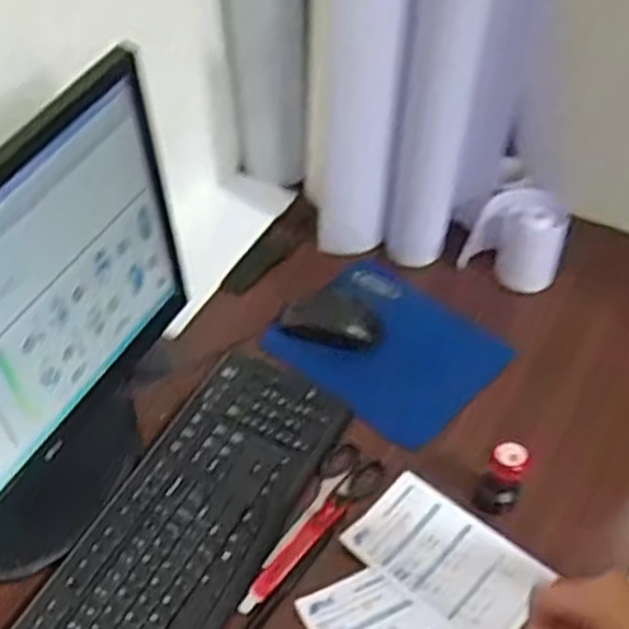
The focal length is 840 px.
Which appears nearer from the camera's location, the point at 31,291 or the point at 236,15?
the point at 31,291

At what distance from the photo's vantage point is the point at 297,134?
1.028 metres

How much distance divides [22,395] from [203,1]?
0.482 m

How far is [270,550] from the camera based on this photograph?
748 mm

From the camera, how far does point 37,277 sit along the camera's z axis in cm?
64.4

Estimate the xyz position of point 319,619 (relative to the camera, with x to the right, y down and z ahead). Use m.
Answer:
(0.006, 0.264, 0.706)

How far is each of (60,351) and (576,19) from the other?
0.772 meters

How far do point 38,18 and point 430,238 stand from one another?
0.484m

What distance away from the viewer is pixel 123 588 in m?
0.697

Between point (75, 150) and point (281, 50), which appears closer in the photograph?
point (75, 150)

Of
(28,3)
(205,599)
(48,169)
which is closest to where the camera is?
(48,169)

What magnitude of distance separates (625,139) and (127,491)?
3.001ft

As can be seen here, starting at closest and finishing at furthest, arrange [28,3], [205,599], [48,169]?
1. [48,169]
2. [205,599]
3. [28,3]

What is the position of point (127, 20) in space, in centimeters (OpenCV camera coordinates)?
(-20.3, -31.2, 93.9)

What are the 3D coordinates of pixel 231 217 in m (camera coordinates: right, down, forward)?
(-0.105, -0.119, 1.073)

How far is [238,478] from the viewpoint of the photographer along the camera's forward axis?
0.784 meters

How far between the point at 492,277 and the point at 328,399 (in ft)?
0.816

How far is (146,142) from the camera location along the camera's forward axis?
71.8cm

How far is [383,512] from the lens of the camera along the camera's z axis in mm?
785

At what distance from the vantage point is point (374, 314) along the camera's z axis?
0.947 m

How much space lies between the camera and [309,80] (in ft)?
3.170

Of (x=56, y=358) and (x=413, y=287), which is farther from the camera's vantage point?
(x=413, y=287)

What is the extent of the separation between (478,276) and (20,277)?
1.768 feet
